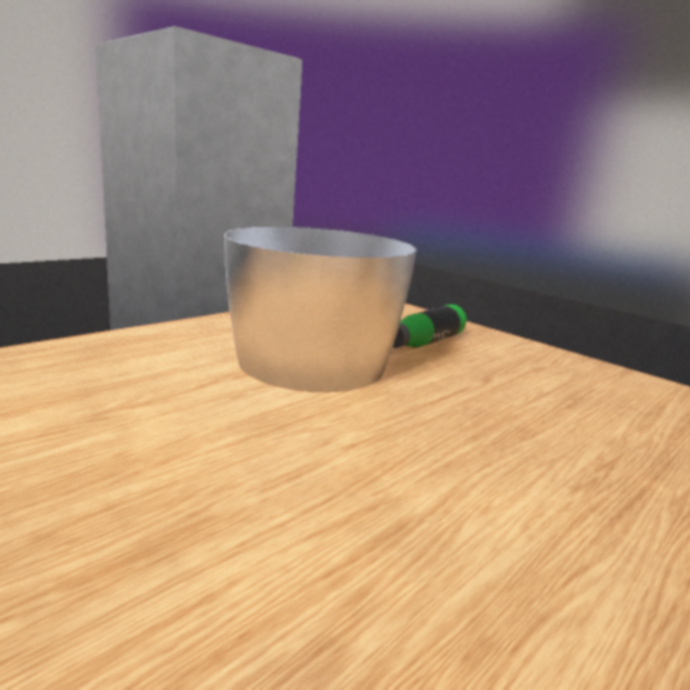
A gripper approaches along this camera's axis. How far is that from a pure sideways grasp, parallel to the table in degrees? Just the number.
19
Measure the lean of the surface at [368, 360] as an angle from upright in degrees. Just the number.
10
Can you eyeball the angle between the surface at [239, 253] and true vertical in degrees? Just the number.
2
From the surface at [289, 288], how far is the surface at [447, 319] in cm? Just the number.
29.1
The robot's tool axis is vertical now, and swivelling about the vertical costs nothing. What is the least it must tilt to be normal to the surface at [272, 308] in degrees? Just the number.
84
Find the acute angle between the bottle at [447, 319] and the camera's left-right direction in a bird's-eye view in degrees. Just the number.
48
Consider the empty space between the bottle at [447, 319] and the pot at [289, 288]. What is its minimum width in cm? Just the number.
2.0
